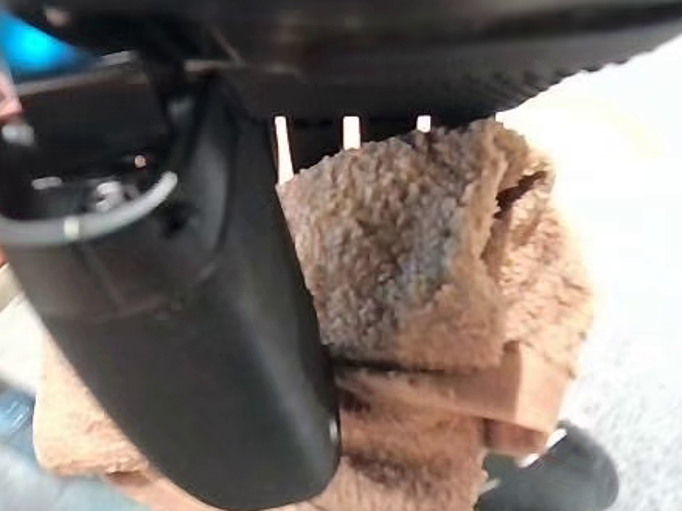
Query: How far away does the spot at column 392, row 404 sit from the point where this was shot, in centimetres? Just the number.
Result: 9.4
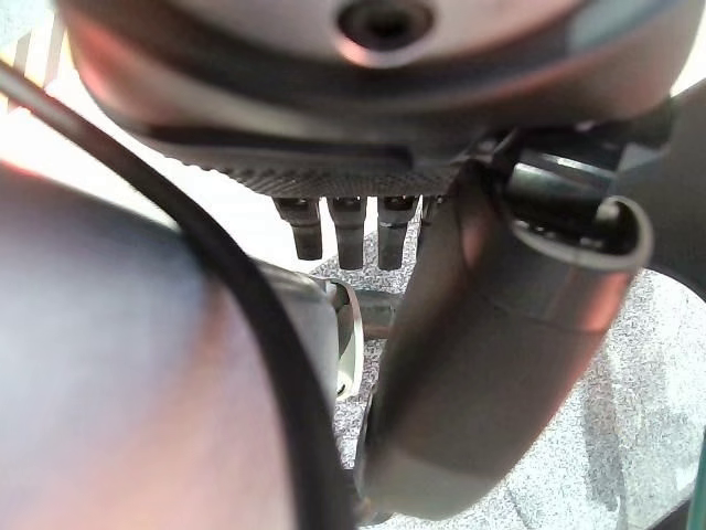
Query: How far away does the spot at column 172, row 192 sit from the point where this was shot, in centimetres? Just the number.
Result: 8.3
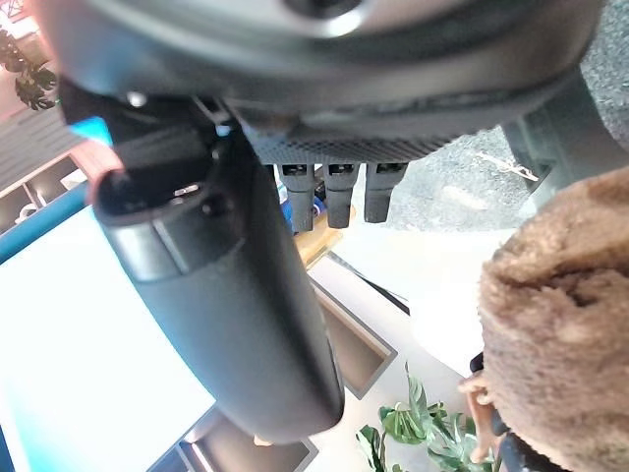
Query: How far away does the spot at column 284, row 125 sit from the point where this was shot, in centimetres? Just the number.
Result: 6.2
